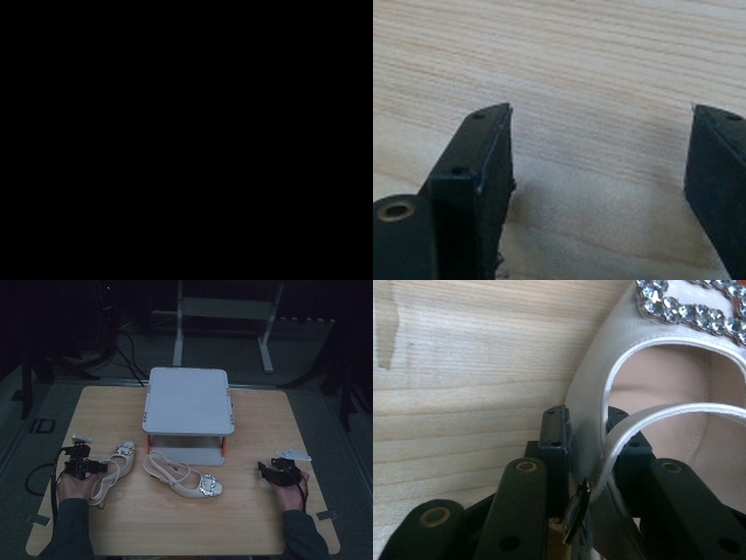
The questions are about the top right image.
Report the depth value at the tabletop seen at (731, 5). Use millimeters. 145mm
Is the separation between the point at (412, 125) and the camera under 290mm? yes
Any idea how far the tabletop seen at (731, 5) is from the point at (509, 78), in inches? 3.2in
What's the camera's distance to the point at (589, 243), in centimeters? 10.7cm
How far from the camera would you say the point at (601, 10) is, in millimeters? 145mm
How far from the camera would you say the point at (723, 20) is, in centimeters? 14.1cm
